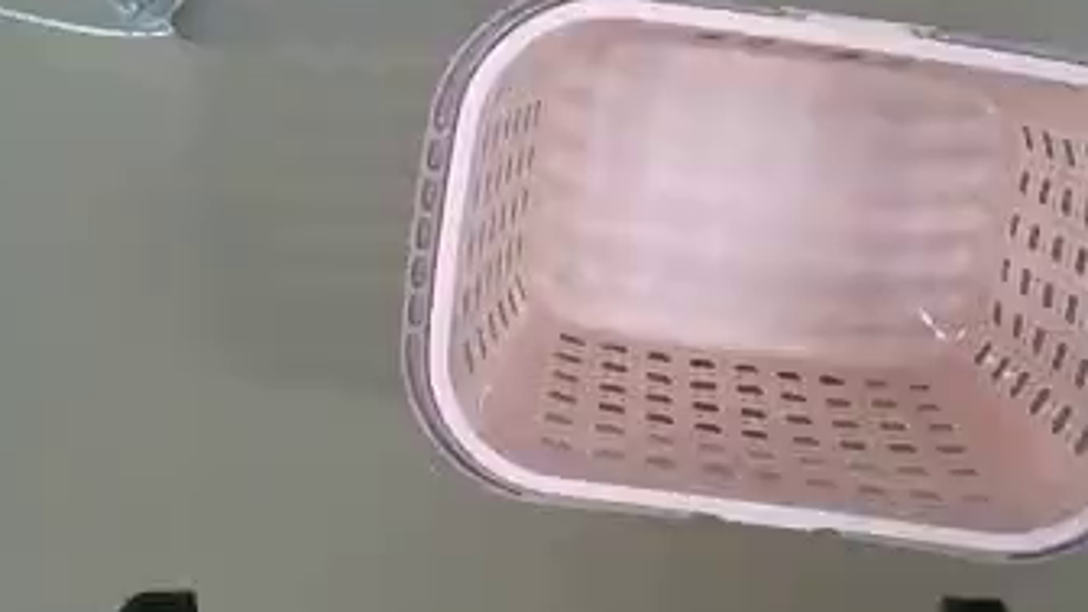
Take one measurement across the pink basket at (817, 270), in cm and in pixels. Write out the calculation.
True span ~ 20.0 cm
Opposite edges: (778, 526), (845, 16)
Span in the image = sqrt((845 - 778)**2 + (526 - 16)**2) = 514 px
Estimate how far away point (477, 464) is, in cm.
48.4
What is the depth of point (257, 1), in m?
0.620
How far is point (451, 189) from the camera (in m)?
0.460
